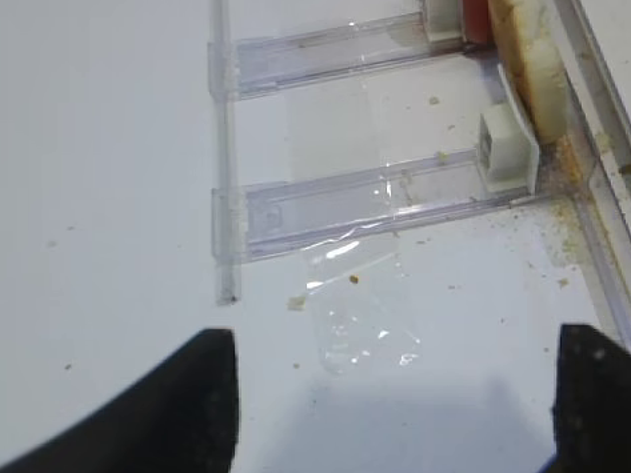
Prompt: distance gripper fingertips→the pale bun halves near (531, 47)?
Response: 17.0 centimetres.

